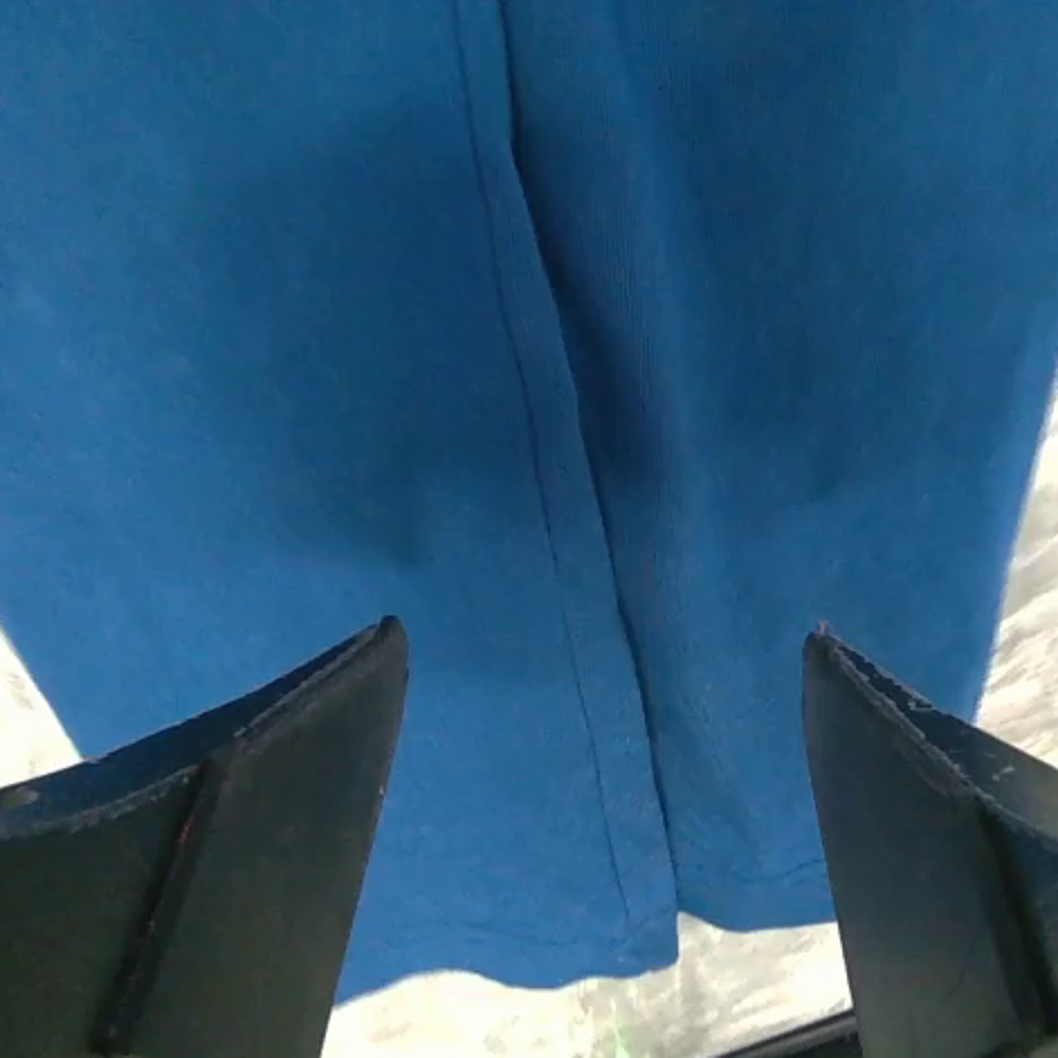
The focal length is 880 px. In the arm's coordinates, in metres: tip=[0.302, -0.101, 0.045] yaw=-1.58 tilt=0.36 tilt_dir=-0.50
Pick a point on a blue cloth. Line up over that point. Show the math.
Blue cloth: at (607, 342)
Spot straight below the gripper: (583, 554)
Gap right in the image ~ 0.006 m
Gap up in the image ~ 0.044 m
Image right, in the arm's axes = (cos(yaw), sin(yaw)) = (cos(-1.58), sin(-1.58)) = (-0.009, -1.000)
Image up, in the arm's axes = (-sin(yaw), cos(yaw)) = (1.000, -0.009)
Move = gap right * image right + gap up * image up = 0.006 * (-0.009, -1.000) + 0.044 * (1.000, -0.009) = (0.044, -0.006) m
New position = tip + move = (0.302, -0.101) + (0.044, -0.006) = (0.346, -0.107) m
Distance to move = sqrt(0.044**2 + (-0.006)**2) = 0.044 m
Lined up before moving (within 0.02 m)? 0.044 >= 0.02, so no
